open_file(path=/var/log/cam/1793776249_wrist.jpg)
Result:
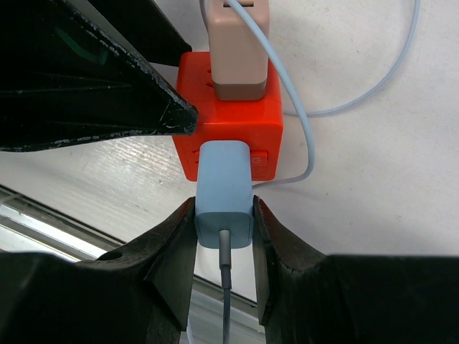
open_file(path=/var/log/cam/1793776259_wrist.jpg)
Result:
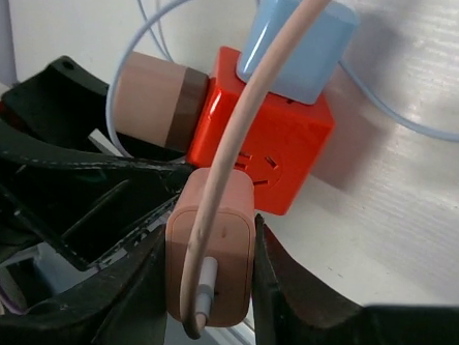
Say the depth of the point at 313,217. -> Approximately 9.9 in.
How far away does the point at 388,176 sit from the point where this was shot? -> Approximately 8.3 in.
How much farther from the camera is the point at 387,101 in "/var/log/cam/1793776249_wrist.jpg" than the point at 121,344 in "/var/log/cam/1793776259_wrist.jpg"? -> 5.3 in.
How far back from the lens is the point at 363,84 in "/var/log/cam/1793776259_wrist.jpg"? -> Approximately 8.3 in.
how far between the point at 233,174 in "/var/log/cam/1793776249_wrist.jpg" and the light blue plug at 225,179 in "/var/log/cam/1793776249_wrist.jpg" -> Approximately 0.2 in.
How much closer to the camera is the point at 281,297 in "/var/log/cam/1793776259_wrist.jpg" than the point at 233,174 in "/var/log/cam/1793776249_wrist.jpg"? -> 2.0 in.
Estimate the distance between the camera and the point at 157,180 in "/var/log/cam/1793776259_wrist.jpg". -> Approximately 7.8 in.
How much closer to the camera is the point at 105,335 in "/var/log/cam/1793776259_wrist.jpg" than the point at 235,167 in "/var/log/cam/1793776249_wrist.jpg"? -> 2.6 in.
